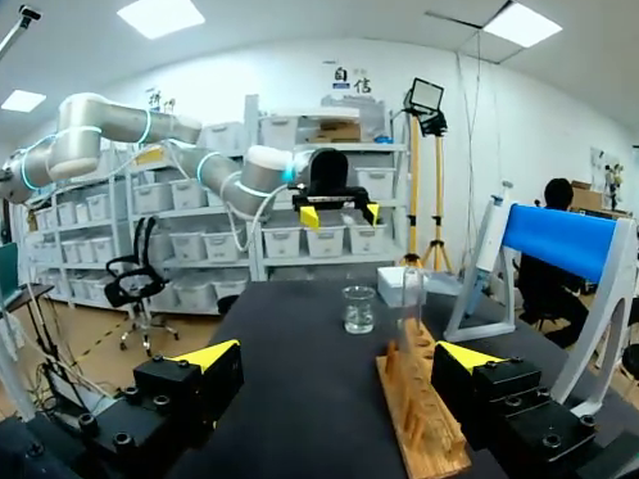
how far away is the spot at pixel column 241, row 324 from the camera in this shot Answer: 0.58 m
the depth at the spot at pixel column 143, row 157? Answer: 1.94 m
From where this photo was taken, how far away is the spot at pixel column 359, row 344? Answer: 0.48 m
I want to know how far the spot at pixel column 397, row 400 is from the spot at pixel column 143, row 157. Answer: 2.51 m
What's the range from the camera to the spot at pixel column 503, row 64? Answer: 2.14 m
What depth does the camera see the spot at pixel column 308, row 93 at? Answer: 2.28 m
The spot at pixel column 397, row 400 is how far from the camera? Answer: 0.30 m
